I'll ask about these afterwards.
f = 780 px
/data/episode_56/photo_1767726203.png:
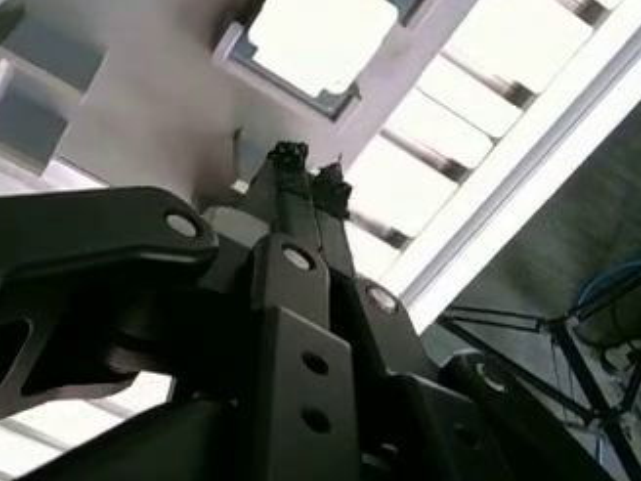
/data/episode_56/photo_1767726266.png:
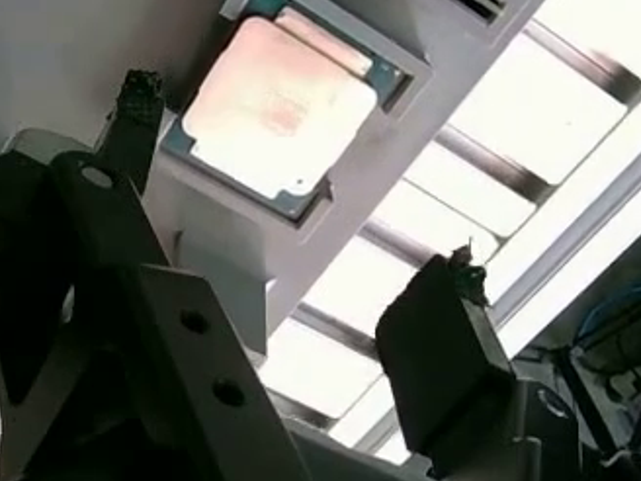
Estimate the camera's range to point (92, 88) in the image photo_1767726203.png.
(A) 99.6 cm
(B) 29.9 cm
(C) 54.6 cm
B
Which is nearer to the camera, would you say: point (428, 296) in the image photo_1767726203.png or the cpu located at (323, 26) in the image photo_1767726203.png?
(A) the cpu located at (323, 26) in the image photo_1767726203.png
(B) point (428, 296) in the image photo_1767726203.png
A
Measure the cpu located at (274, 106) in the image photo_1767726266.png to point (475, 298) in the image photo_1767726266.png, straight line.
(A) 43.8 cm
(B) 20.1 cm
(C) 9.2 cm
C
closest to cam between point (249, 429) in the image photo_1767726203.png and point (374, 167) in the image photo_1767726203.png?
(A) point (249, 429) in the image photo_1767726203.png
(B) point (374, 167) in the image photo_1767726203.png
A
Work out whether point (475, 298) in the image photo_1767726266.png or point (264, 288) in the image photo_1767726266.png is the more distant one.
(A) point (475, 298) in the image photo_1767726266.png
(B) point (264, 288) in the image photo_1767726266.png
B
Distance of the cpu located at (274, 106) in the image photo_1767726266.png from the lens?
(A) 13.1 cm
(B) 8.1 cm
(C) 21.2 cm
C
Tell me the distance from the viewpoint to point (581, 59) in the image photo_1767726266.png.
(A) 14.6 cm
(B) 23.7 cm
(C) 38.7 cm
B
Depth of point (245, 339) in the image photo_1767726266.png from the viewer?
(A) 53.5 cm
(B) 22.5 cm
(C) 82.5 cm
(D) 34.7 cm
B
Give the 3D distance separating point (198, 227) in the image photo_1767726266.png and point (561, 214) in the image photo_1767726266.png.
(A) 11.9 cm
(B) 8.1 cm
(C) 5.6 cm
A
